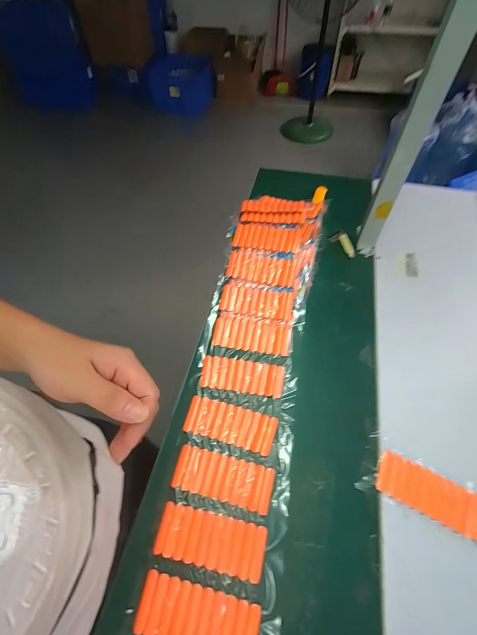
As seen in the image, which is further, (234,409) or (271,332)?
(271,332)

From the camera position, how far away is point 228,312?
62.8cm

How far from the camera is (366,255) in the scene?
72.3cm

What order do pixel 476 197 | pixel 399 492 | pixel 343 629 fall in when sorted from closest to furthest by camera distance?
pixel 343 629, pixel 399 492, pixel 476 197

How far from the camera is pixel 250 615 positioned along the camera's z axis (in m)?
0.374

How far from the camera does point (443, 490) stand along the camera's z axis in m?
0.442

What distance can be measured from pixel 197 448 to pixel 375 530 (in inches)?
11.27

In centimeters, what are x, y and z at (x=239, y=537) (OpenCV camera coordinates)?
(0.2, 31.4, 41.8)

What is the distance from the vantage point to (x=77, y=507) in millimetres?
267

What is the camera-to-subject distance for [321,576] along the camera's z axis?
395 millimetres

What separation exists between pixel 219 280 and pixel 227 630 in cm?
56.2

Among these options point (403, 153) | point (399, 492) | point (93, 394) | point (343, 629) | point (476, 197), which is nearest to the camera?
point (93, 394)

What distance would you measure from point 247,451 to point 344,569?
19.6cm

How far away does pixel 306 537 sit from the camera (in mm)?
419

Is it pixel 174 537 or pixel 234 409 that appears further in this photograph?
pixel 234 409

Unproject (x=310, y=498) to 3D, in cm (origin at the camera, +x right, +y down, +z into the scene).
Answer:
(10.9, 27.6, 44.7)

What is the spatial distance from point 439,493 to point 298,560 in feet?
0.767

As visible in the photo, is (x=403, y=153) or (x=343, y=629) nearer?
(x=343, y=629)

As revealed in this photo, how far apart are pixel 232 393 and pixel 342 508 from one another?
241mm

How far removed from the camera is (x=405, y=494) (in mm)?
442

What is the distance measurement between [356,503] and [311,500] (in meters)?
0.067

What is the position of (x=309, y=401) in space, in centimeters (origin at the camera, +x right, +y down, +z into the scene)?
(12.6, 15.0, 52.1)

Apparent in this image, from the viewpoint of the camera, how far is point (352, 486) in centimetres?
45.1
